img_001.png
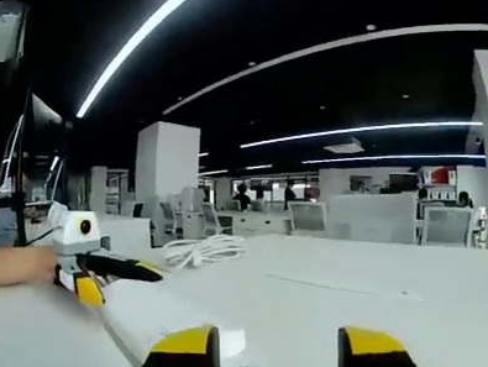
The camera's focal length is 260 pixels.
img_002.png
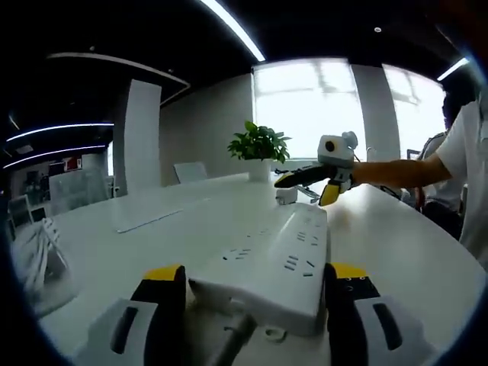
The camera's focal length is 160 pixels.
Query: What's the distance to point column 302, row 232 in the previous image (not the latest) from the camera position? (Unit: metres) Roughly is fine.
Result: 2.7 metres
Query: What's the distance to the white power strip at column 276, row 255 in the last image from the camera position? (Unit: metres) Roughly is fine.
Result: 0.1 metres
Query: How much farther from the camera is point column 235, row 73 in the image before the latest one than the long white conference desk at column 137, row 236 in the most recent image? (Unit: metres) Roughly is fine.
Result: 3.3 metres
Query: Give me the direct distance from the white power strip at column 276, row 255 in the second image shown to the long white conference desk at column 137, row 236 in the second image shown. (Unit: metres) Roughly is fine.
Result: 0.2 metres
